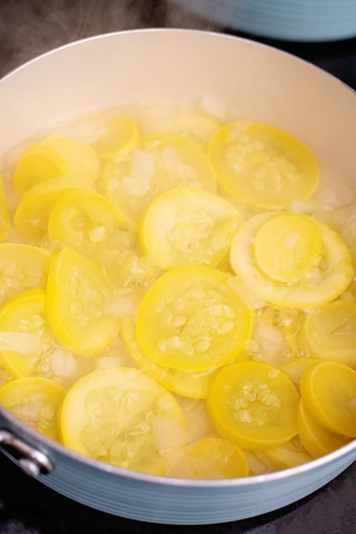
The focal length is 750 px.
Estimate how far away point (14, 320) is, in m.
0.389
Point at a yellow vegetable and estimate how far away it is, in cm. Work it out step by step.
Location: (122, 420)
Edges: (63, 402), (186, 438)
Size in pixels = sqrt((186 - 63)**2 + (438 - 402)**2) = 128 px
True size ~ 6.3 cm
Distance = focal length * true size / size in pixels = 750 * 6.3 / 128 = 36.9 cm
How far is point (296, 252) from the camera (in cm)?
43.9
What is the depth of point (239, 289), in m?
0.420
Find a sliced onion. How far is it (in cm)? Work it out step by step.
Location: (196, 418)
Edges: (185, 396), (205, 437)
Size in pixels = sqrt((205 - 185)**2 + (437 - 396)**2) = 46 px
True size ~ 2.3 cm
Distance = focal length * true size / size in pixels = 750 * 2.3 / 46 = 37.5 cm
